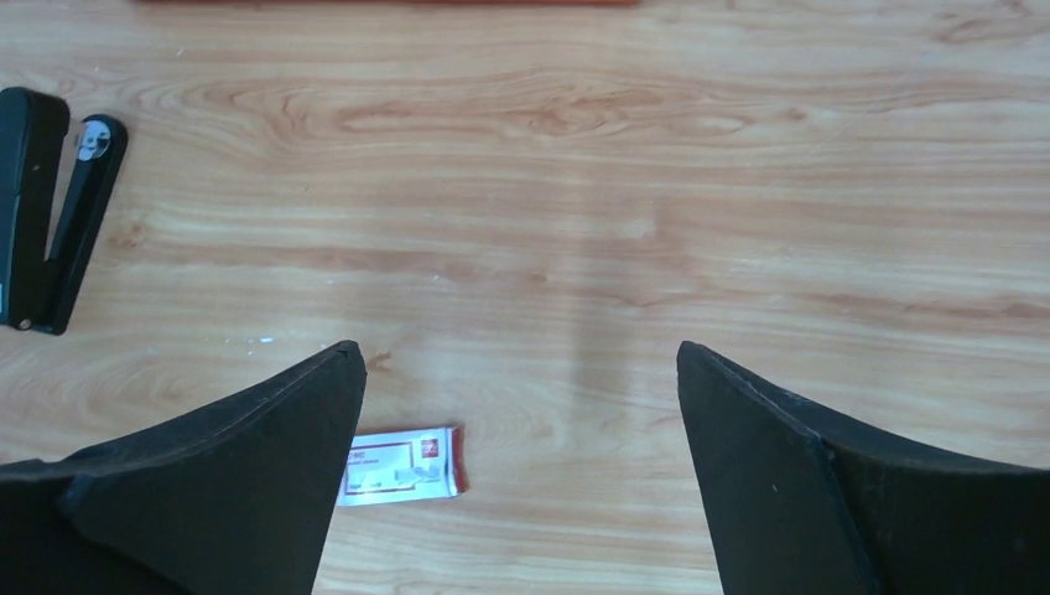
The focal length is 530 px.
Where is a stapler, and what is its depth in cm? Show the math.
Location: (60, 154)
Edge pixels: (63, 101), (63, 331)
Size in the image = 331 - 101 = 230 px
Real size ≈ 14.8 cm
Distance = focal length × real size / size in the image = 530 × 14.8 / 230 = 34.1 cm
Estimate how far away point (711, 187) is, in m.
0.317
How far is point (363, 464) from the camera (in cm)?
30.5
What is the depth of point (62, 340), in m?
0.351
